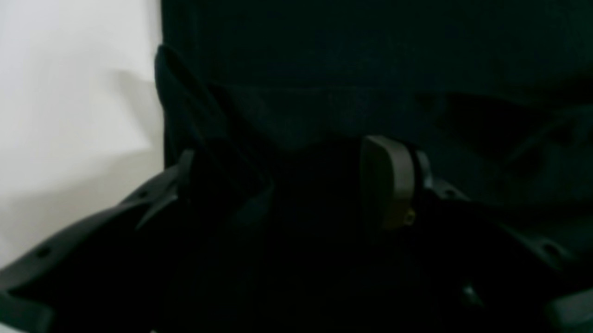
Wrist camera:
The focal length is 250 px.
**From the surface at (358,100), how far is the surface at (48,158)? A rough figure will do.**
The actual distance between the surface at (358,100) and the surface at (48,158) is close to 162 millimetres.

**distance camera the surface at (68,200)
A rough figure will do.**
The camera is separated from the surface at (68,200) by 127 millimetres.

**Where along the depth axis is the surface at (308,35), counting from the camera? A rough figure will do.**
In camera coordinates, the surface at (308,35) has a depth of 129 millimetres.

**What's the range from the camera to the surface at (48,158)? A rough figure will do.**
Relative to the camera, the surface at (48,158) sits at a depth of 128 millimetres.

